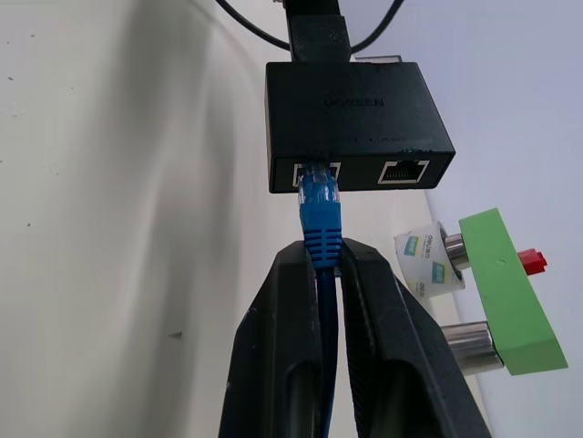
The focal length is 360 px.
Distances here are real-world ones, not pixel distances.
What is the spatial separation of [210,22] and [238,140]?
10.8cm

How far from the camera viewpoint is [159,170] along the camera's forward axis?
183 millimetres

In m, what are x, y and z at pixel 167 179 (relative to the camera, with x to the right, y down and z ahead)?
(-0.062, -0.020, 0.185)

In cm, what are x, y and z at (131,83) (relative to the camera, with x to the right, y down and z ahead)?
(-8.2, -7.2, 18.9)

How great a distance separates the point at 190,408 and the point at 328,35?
166 mm

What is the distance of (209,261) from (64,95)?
0.10 m

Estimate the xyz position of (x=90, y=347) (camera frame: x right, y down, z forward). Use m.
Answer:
(-0.068, 0.045, 0.124)

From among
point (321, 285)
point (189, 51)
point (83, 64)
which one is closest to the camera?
point (321, 285)

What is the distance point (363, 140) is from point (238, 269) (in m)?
0.12

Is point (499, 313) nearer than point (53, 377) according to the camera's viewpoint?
No

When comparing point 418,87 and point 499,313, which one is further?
point 499,313

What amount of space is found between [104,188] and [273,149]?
8.5cm

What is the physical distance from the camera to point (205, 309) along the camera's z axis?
172 mm

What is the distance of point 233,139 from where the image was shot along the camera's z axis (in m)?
0.25

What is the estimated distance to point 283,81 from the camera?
0.12 meters

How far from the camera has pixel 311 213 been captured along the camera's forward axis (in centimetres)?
9.6

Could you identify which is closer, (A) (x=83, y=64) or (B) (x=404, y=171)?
(B) (x=404, y=171)

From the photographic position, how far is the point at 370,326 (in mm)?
64

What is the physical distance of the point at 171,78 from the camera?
8.63 inches

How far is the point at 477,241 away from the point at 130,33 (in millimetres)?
365

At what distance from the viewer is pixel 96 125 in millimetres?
160

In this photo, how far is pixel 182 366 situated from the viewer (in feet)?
0.49

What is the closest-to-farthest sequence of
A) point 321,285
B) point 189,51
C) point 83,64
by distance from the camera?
point 321,285 → point 83,64 → point 189,51
